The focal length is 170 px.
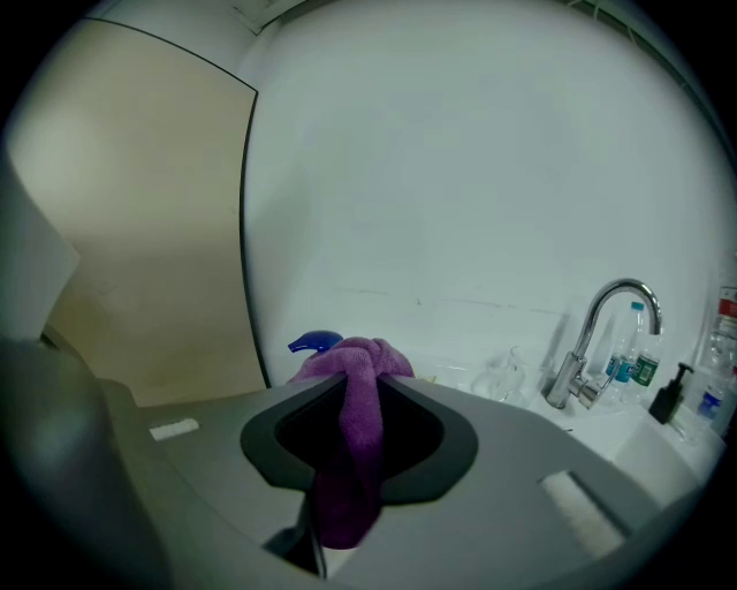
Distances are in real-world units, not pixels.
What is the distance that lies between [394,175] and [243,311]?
1.872 ft

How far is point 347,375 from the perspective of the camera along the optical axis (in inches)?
4.10

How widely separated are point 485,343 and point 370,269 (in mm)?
285

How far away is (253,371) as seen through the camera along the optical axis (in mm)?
487

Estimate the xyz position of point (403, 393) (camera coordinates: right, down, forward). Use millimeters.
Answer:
(17, 50, 78)

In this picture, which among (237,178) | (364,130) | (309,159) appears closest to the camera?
(364,130)

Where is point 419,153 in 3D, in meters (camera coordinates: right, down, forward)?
(0.106, -0.287, 0.298)

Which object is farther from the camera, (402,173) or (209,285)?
(209,285)

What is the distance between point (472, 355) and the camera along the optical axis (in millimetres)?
315

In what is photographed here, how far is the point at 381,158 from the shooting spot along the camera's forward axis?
326 mm

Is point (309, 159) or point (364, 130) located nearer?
point (364, 130)

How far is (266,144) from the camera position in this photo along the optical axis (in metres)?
0.43

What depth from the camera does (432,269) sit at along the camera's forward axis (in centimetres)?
32.5

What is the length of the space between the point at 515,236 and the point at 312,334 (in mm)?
373

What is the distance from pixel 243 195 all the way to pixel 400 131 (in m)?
0.54

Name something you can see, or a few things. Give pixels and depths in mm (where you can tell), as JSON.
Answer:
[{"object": "clear glass", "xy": [508, 372]}, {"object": "chrome faucet", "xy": [565, 382]}, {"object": "cloth", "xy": [351, 398], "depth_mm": 96}]

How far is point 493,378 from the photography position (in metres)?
0.29

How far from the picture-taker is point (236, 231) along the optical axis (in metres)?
0.47
